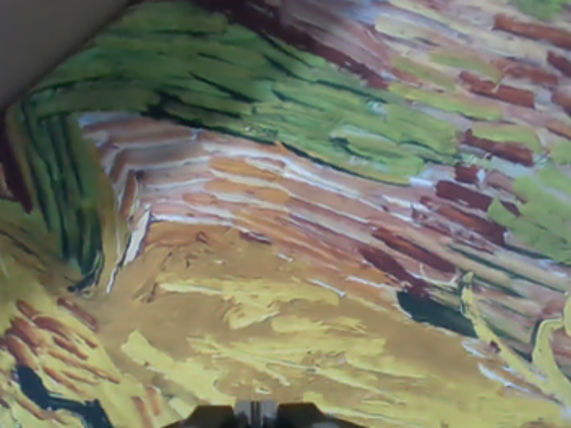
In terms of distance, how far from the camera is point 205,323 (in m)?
0.44

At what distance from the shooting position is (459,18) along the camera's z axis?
1.435 ft

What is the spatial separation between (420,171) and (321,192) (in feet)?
0.20

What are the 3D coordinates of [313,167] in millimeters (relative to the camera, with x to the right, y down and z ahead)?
(17, -28, 436)

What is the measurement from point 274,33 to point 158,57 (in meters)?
0.07

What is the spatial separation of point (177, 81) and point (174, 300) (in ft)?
0.42

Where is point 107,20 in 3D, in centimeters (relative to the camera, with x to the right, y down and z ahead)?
(-10.3, -11.2, 42.3)

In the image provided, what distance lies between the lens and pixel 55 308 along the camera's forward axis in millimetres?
428

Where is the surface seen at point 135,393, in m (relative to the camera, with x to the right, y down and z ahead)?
(-0.089, 0.107, 0.435)

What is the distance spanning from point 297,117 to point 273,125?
0.050 feet

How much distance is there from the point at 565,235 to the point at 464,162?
0.08 metres

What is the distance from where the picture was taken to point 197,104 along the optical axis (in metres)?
0.43

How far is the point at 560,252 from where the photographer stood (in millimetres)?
450

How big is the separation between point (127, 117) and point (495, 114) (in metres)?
0.22

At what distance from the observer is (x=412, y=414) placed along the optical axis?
44.9 cm

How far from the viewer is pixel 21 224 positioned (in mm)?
423

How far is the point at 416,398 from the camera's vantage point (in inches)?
17.67

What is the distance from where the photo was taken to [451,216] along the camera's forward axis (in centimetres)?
44.4
